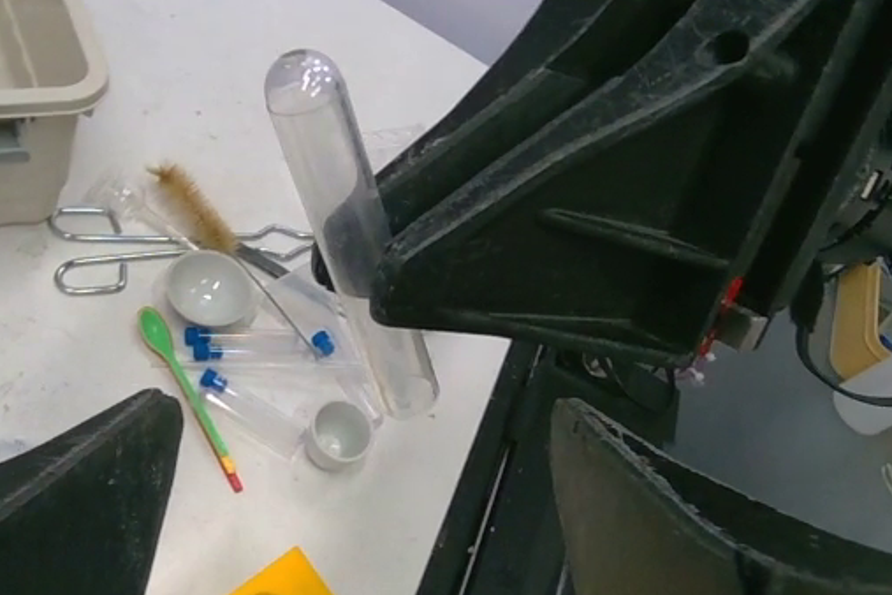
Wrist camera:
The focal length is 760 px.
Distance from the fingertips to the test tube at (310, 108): 0.063 m.
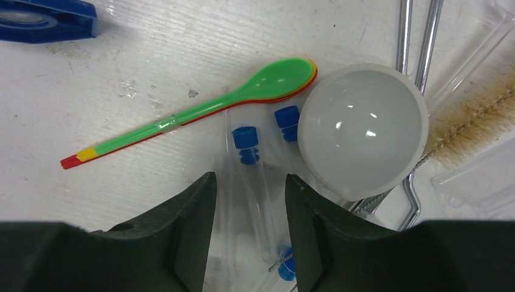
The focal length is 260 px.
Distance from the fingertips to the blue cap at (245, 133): 0.026 m.
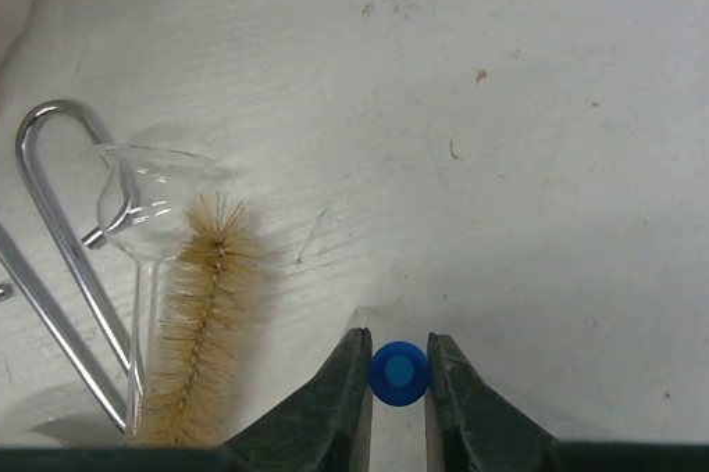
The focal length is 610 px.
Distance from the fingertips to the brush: 0.075 m.
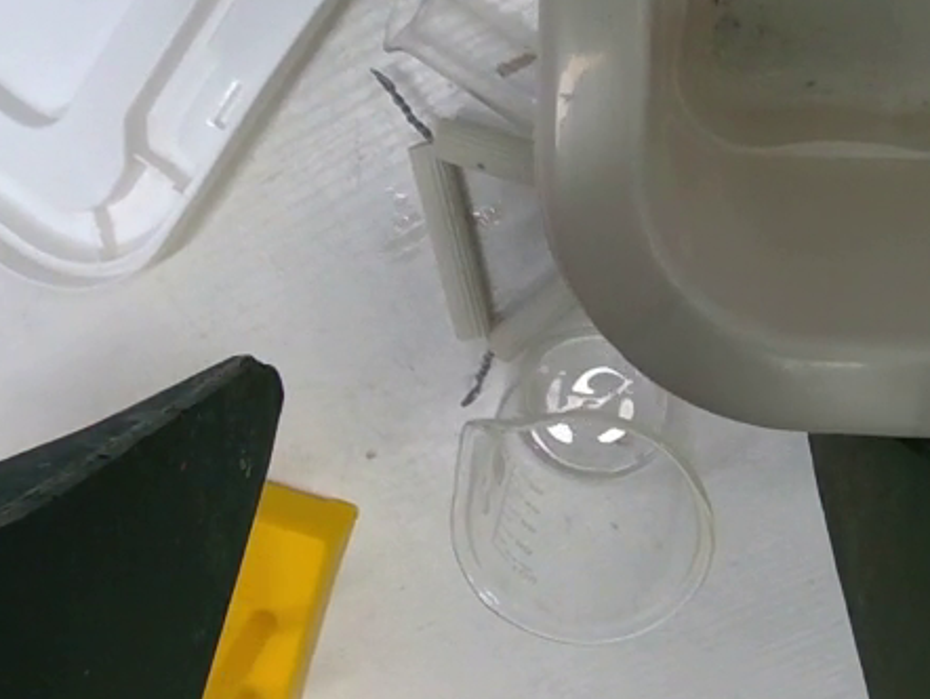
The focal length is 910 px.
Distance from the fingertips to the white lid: 0.187 m.
